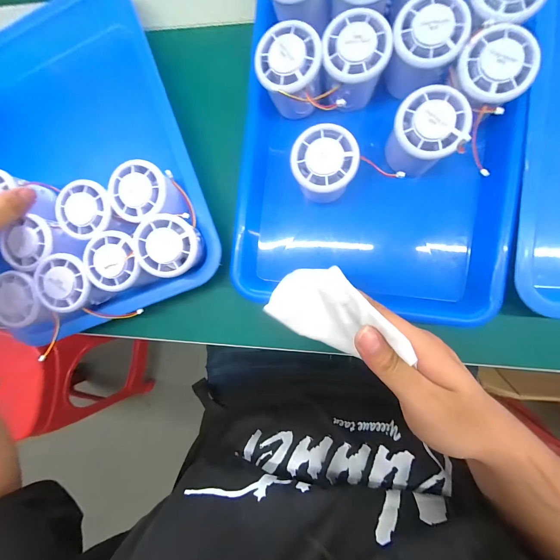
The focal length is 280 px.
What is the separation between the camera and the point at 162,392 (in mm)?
1199

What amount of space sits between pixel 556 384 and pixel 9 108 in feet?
3.58

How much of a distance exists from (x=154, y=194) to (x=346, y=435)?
30.6cm

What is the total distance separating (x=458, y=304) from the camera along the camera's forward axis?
0.874 ft

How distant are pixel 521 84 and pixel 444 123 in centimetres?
6.3

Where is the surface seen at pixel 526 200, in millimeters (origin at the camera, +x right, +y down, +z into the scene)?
(463, -149, 528)

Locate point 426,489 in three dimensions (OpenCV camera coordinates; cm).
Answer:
(14.0, 20.1, 26.9)

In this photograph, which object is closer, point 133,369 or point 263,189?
point 263,189

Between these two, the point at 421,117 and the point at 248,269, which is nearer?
the point at 421,117

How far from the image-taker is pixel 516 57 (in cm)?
21.1

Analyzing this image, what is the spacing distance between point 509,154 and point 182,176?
0.30 meters

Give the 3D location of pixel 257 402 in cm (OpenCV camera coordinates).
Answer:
(-2.9, 16.0, 36.6)

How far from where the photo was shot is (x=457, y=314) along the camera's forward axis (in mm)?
257

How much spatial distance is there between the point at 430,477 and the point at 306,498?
5.40 inches

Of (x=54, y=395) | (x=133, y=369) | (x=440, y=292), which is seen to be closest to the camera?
(x=440, y=292)

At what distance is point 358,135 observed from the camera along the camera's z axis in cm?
28.5

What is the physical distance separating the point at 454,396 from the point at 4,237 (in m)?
0.42

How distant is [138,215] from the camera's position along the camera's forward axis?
261 mm

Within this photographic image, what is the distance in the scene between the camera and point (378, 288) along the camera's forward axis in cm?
28.0

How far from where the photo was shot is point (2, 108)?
34.1 cm

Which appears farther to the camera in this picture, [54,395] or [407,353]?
[54,395]

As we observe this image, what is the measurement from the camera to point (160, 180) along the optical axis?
258mm

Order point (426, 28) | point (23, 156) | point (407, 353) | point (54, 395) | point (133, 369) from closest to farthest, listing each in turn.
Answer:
point (407, 353)
point (426, 28)
point (23, 156)
point (54, 395)
point (133, 369)
